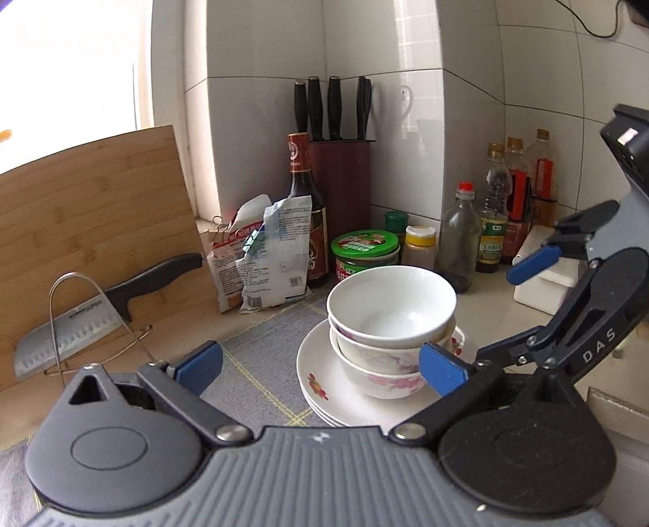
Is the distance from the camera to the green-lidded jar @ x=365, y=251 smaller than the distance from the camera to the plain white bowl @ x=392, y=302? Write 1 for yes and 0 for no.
0
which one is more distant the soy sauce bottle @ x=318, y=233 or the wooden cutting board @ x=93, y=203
The soy sauce bottle
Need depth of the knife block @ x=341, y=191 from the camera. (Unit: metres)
0.477 metres
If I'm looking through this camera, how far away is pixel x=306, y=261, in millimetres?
438 millimetres
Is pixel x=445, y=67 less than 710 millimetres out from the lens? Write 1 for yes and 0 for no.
1
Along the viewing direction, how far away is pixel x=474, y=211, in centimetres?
40.2 centimetres
